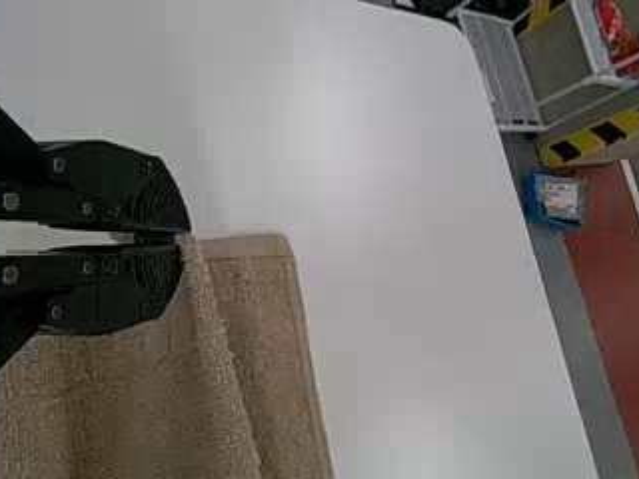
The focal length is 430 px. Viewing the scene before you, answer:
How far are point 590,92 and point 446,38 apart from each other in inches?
65.53

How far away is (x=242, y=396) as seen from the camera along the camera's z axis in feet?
0.88

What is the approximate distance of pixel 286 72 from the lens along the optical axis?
1.112 ft

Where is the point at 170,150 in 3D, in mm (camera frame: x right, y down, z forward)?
(-95, -57, 280)

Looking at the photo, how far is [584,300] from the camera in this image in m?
2.01

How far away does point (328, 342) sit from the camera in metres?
0.30

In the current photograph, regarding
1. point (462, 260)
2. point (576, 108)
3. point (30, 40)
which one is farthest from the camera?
point (576, 108)

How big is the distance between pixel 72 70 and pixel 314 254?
19.1 centimetres

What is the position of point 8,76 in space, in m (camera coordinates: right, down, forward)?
(-0.175, -0.092, 0.247)

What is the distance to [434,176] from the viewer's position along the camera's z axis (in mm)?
393

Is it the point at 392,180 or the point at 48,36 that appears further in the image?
the point at 392,180

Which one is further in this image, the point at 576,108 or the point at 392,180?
the point at 576,108

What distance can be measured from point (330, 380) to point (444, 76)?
318 mm

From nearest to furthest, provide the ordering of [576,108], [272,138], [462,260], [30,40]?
[30,40] < [272,138] < [462,260] < [576,108]

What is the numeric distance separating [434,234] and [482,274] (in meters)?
0.06

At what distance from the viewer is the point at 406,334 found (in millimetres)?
337

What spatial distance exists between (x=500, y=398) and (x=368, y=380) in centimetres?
13.9

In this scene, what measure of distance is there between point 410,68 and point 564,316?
1877mm

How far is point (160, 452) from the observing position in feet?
0.76

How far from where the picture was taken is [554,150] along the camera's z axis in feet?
6.34

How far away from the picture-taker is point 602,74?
1.40 metres

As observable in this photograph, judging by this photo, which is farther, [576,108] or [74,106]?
[576,108]

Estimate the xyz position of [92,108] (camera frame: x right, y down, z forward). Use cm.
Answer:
(-13.7, -7.9, 26.4)
